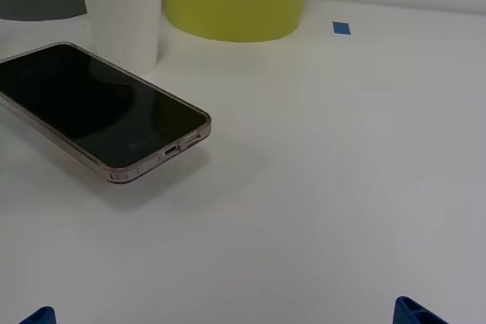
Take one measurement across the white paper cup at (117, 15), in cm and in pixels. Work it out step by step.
Actual size ≈ 6.1 cm
Opposite edges: (88, 13), (161, 19)
Size in pixels = sqrt((161 - 88)^2 + (19 - 13)^2) = 73 px
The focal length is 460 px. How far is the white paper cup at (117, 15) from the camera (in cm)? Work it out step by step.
Depth = focal length * actual size / size in pixels = 460 * 6.1 / 73 = 38.4 cm
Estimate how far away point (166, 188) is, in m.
0.29
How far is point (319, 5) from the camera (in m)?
0.60
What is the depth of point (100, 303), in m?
0.22
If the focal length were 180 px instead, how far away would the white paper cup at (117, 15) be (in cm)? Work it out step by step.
Depth = focal length * actual size / size in pixels = 180 * 6.1 / 73 = 15.0 cm
